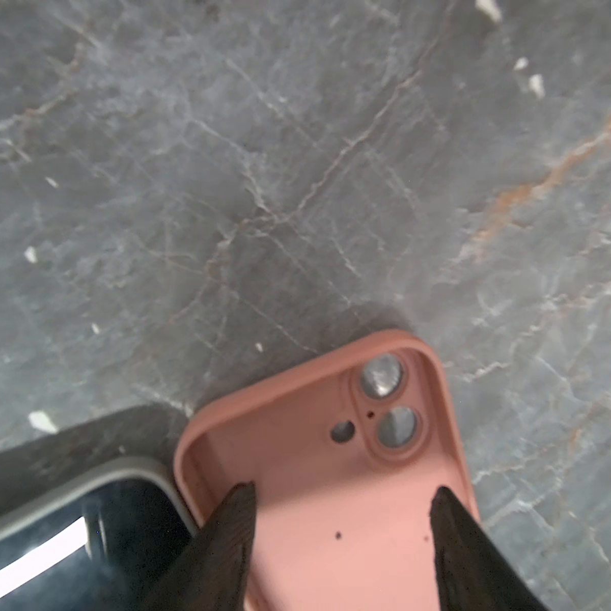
> For a straight-on approach to the pink silicone phone case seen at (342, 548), what lateral and vertical repositioning does the gripper need first (cm)? Round it.
right 0 cm / down 3 cm
